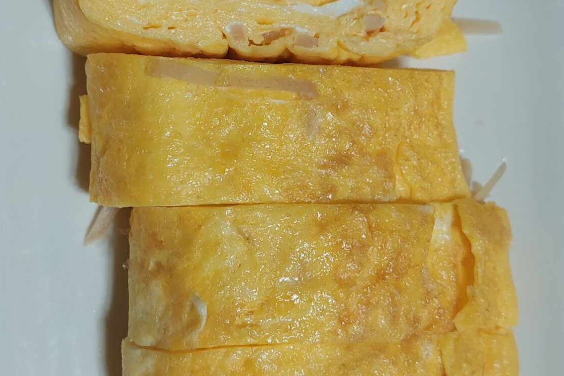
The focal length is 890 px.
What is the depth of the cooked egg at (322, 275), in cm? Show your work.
Endpoints: (128, 280), (509, 268)
True size: about 8.9 cm
Size in the image = sqrt((509 - 128)^2 + (280 - 268)^2) = 381 px
Depth = focal length * true size / size in the image = 890 * 8.9 / 381 = 20.8 cm
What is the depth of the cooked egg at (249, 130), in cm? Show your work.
Endpoints: (85, 135), (455, 135)
True size: about 8.6 cm
Size in the image = 455 - 85 = 370 px
Depth = focal length * true size / size in the image = 890 * 8.6 / 370 = 20.7 cm
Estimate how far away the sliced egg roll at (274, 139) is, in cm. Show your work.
Endpoints: (81, 122), (453, 122)
True size: about 8.7 cm
Size in the image = 453 - 81 = 372 px
Depth = focal length * true size / size in the image = 890 * 8.7 / 372 = 20.8 cm
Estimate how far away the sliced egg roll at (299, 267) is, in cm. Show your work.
Endpoints: (128, 279), (510, 269)
True size: about 9.0 cm
Size in the image = sqrt((510 - 128)^2 + (279 - 269)^2) = 382 px
Depth = focal length * true size / size in the image = 890 * 9.0 / 382 = 21.0 cm
